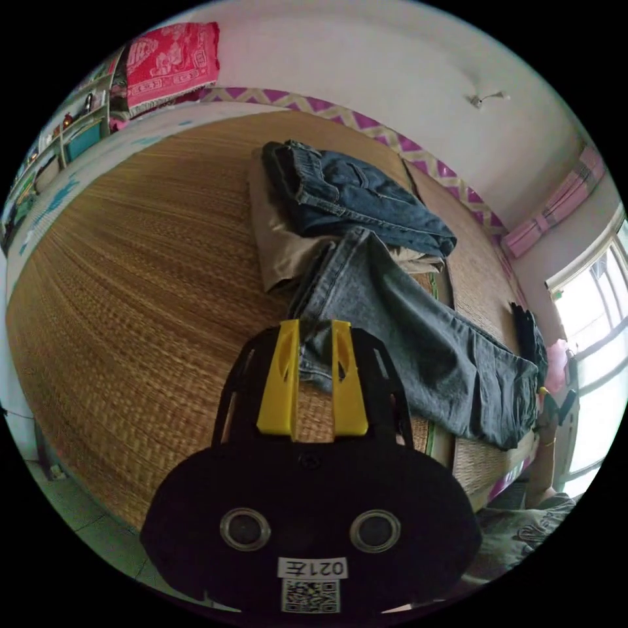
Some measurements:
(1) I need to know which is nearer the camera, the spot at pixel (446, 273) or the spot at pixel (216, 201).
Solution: spot at pixel (216, 201)
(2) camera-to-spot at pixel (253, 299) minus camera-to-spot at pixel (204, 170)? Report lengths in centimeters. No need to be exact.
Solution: -7
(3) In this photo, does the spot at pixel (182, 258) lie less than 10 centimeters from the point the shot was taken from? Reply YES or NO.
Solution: NO
